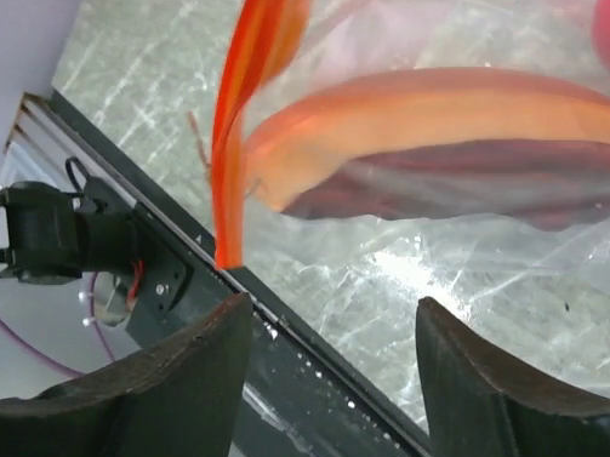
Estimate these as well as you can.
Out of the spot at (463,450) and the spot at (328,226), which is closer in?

the spot at (463,450)

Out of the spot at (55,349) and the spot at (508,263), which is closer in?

the spot at (508,263)

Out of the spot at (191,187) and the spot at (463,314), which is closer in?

the spot at (463,314)

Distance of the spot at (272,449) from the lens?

43 cm

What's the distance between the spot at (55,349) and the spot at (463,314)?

52 cm

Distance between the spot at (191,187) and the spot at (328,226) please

17 cm

